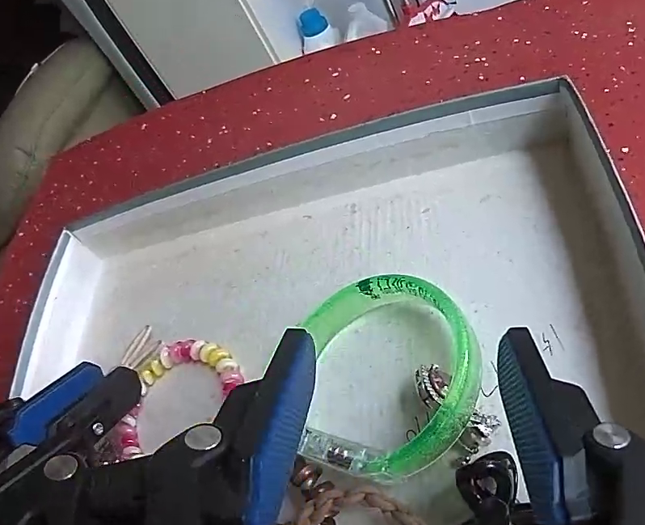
Prompt: How far do you reckon the spot at (247, 315) is from the spot at (427, 389) (cm)? No need to be exact. Return JSON.
Response: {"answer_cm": 10}

Prompt: What's the as-the-crow-flies distance from the spot at (242, 134) to the spot at (249, 15) (cm)? No need to be exact. Return JSON.
Response: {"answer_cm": 64}

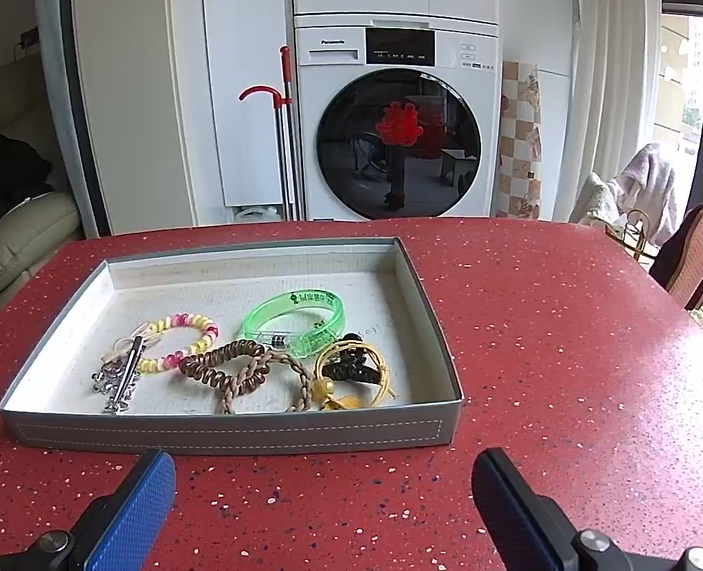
Prompt: How far do you reckon the spot at (537, 102) is from the spot at (100, 485) (cm)? No need to be exact. Return JSON.
Response: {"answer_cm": 145}

Prompt: What's the as-the-crow-flies distance from the spot at (176, 264) to the spot at (442, 273) (cm)? No need to be exact. Return JSON.
Response: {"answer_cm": 26}

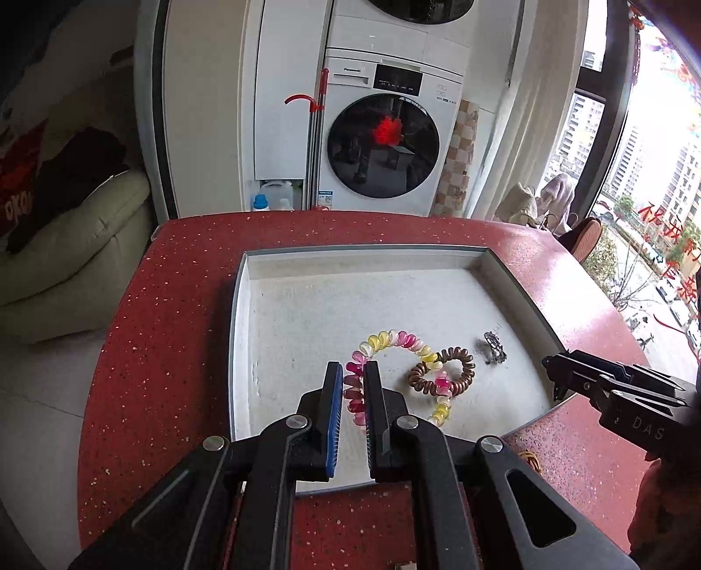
Prompt: How far do you reckon the spot at (226, 119) is from the spot at (462, 133) (cm)? No need to be exact. Return JSON.
Response: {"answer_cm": 103}

Prompt: What's the as-the-crow-flies distance from the spot at (455, 260) to the spot at (479, 119) (cm)? No need to be exact. Return JSON.
Response: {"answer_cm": 129}

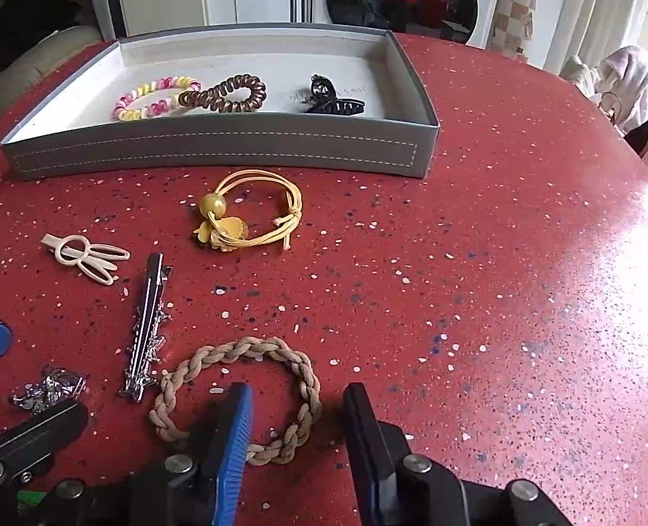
Prompt: How far do you reckon the spot at (61, 135) is from the spot at (134, 270) (cm)? No need to be exact. Return JSON.
Response: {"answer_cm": 11}

Prompt: What's the as-the-crow-flies distance from the spot at (64, 370) to the spot at (334, 422) (cm)? No need to be exact. Return JSON.
Response: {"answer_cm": 11}

